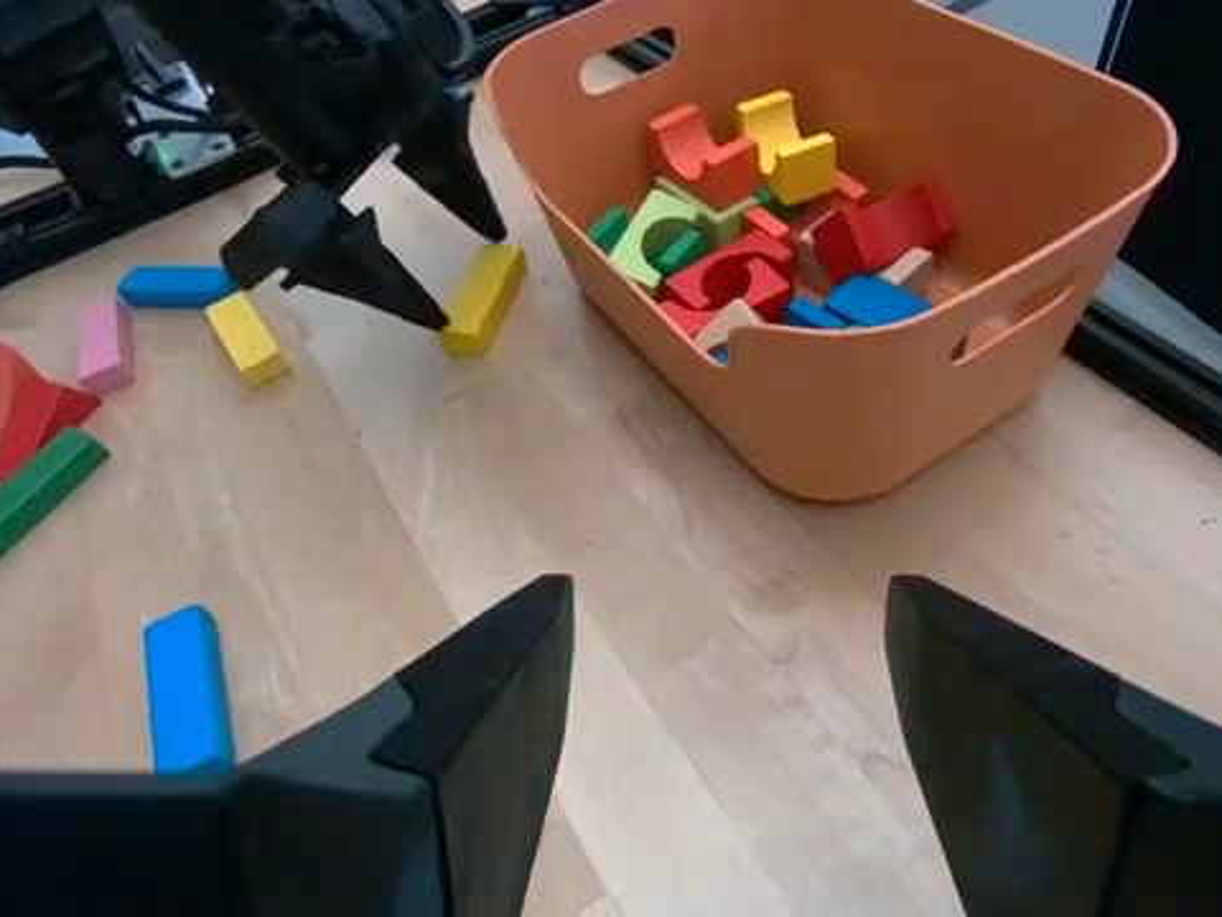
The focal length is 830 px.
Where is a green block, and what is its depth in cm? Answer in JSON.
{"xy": [62, 467], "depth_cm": 41.9}
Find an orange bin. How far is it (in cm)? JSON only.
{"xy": [948, 105], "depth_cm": 38.0}
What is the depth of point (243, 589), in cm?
37.2
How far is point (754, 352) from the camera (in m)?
0.276
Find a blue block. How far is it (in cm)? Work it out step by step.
Pixel: (192, 729)
Edge pixels: (149, 696), (224, 686)
Size in the image = sqrt((224 - 149)^2 + (696 - 686)^2) = 76 px
Physical size: about 2.9 cm
Depth = focal length * physical size / size in the image = 830 * 2.9 / 76 = 31.7 cm
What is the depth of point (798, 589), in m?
0.332
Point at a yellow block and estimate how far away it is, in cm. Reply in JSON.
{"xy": [497, 271], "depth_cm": 46.4}
